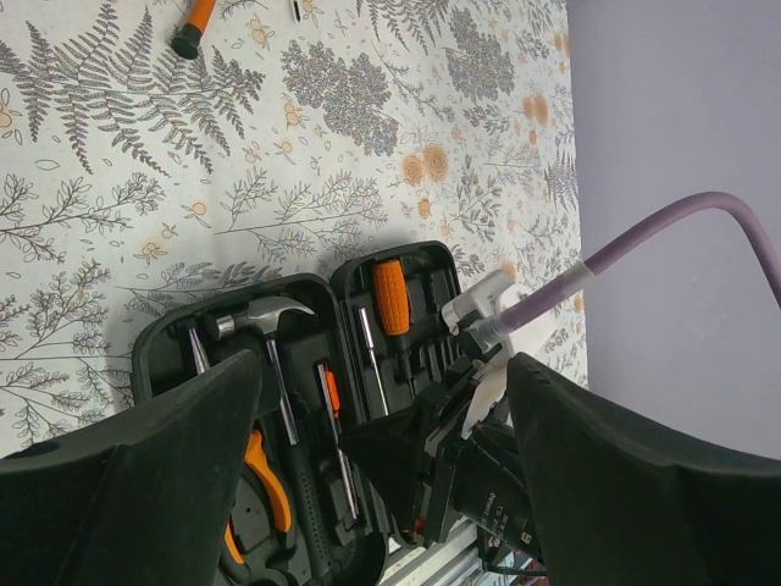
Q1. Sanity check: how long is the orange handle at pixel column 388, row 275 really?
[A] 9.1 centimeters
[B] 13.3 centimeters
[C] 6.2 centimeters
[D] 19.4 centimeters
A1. C

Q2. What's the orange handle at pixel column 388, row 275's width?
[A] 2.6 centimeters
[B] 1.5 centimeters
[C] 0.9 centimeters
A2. A

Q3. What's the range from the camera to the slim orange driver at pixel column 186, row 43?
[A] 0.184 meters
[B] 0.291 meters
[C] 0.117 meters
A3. B

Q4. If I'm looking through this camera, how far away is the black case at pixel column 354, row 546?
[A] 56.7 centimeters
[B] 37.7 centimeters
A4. B

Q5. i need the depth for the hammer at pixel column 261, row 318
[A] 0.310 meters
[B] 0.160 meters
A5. A

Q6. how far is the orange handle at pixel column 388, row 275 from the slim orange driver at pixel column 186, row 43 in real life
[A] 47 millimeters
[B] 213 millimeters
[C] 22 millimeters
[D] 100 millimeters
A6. B

